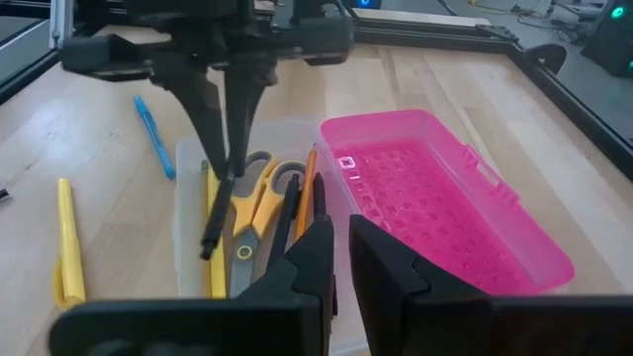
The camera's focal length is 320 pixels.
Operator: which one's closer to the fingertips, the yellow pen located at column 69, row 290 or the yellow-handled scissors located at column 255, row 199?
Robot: The yellow-handled scissors
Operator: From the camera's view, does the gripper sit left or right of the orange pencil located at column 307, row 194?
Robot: Right
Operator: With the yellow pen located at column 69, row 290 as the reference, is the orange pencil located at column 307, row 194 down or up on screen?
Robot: Up
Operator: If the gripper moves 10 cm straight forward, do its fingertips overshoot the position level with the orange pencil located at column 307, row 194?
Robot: Nope
